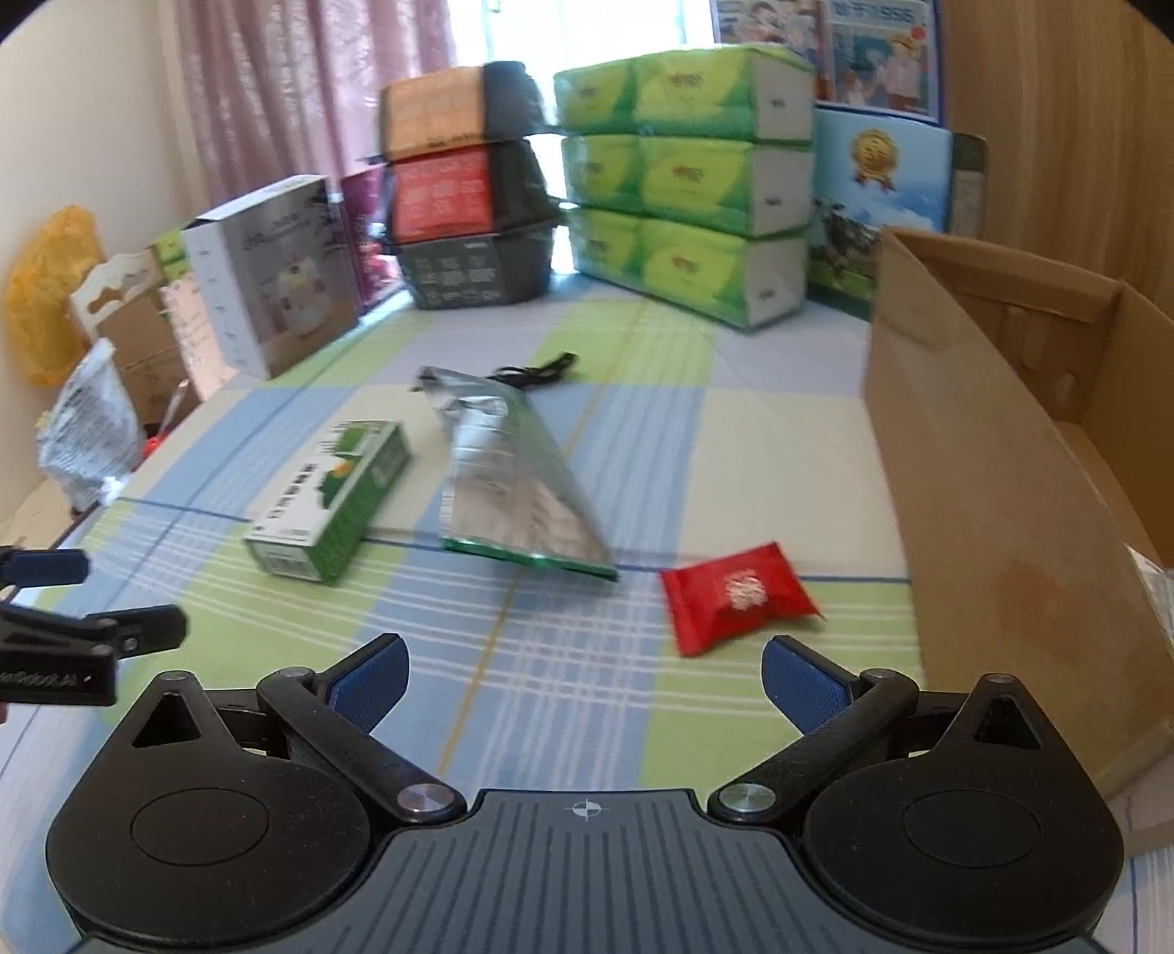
How much is the width of the red snack packet at [723, 597]?
(1) 0.4 centimetres
(2) 1.7 centimetres
(3) 0.8 centimetres
(4) 3.5 centimetres
Answer:
(4)
The red snack packet at [723, 597], length end to end?
(1) 1.3 centimetres
(2) 2.8 centimetres
(3) 5.9 centimetres
Answer:
(3)
Say the depth of the cardboard box at [271, 256].
(1) 43.5 centimetres
(2) 21.7 centimetres
Answer:
(1)
What is the distance between the camera and the red snack packet at [723, 597]?
(1) 3.0 centimetres
(2) 5.9 centimetres
(3) 11.6 centimetres
(4) 22.8 centimetres
Answer:
(4)
